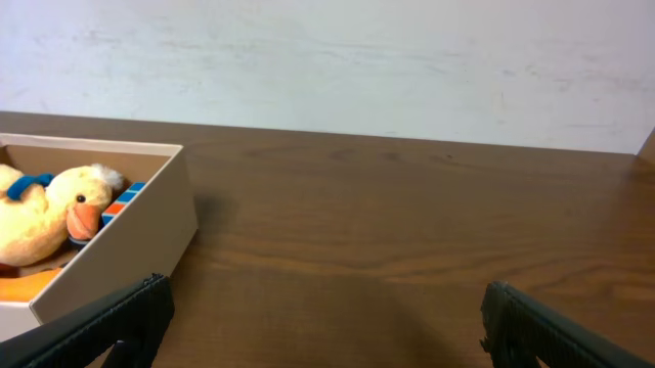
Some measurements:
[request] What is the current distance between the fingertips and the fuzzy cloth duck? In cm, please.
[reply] Approx. 31.2 cm
